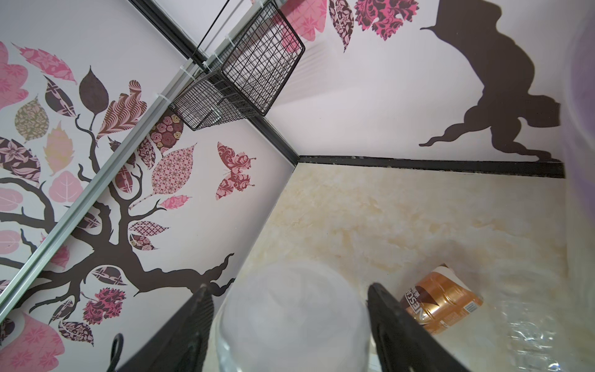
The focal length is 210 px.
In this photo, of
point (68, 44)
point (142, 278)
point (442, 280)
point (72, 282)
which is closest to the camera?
point (442, 280)

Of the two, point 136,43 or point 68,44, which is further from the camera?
point 136,43

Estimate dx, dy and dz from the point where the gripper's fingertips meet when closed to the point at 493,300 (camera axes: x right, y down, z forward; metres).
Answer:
(0.285, 0.111, 0.194)

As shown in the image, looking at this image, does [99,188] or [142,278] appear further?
[142,278]

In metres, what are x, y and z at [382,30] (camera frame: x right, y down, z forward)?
(0.147, -0.215, 0.327)

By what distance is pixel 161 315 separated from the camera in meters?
0.61

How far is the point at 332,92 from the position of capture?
47.9 centimetres

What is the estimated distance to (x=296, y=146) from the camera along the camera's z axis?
787 mm

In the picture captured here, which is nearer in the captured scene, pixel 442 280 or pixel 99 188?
pixel 442 280

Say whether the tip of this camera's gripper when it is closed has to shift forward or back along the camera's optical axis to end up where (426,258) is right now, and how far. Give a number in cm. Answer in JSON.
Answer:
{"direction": "forward", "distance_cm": 27.1}

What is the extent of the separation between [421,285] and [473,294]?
5.7 cm

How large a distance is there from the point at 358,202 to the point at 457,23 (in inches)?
13.88

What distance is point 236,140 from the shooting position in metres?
0.71

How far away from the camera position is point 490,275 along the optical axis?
304 millimetres

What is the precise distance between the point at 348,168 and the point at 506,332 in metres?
0.41

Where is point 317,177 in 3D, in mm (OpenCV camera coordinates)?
(93, 3, 670)

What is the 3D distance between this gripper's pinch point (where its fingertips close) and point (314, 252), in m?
0.46

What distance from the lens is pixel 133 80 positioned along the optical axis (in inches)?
20.69

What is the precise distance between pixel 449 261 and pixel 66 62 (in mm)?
843

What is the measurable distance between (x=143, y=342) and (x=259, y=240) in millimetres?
409

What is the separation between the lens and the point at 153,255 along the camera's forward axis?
1.933 ft

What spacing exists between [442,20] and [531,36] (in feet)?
0.32

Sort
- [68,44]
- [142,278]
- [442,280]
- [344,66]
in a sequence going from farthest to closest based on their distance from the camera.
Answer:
[142,278], [68,44], [344,66], [442,280]

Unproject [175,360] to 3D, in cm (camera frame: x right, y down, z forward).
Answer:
(-3.6, 5.5, 6.7)

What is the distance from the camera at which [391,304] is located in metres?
0.08

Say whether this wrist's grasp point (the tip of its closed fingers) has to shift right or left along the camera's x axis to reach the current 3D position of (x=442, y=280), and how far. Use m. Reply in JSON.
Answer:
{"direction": "right", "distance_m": 0.213}

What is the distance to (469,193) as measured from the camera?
376mm
